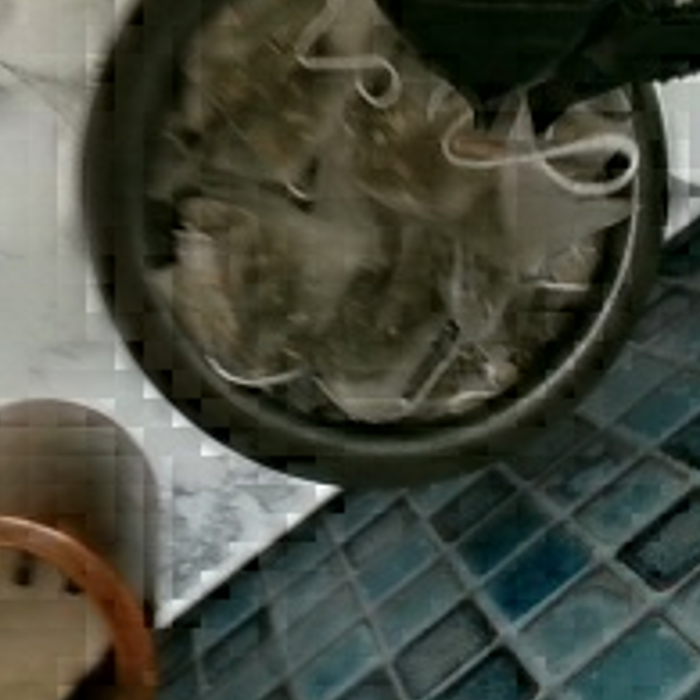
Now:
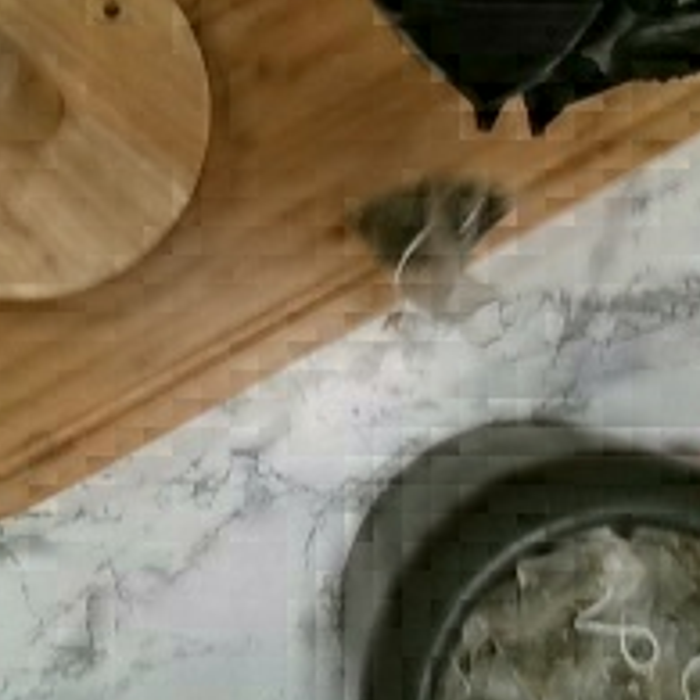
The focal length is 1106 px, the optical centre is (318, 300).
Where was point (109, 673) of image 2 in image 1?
out of view
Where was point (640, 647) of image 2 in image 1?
[375, 89]
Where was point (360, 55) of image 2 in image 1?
out of view
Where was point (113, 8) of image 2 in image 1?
out of view
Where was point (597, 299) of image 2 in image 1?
out of view
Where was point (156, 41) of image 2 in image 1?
out of view
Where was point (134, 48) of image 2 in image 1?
out of view
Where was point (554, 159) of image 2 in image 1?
out of view
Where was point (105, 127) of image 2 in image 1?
out of view
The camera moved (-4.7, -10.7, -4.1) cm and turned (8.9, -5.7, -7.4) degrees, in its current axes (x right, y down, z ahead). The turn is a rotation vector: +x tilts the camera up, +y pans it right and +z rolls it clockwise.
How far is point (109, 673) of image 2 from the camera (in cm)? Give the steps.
Same point in image 1: out of view, so can't triangulate
Depth ≈ 46.2 cm
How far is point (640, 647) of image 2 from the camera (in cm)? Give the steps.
Same point in image 1: (375, 89)
Lens distortion: small
Corrected for the turn = (375, 89) rotated by (-8.9, 5.7, 7.4) degrees = (500, 278)
Shift in y = 278 - 647 = -369 px
Pixels from centre = 278 - 300 = -22 px
Depth = (focal length · move down - pixels from centre · move ahead) / shift = (1106 · (-10.7) - (-22) · (-4.1)) / (-369) = (-11834.2 - 90.2) / (-369) = -11924.4 / (-369) = 32.3 cm
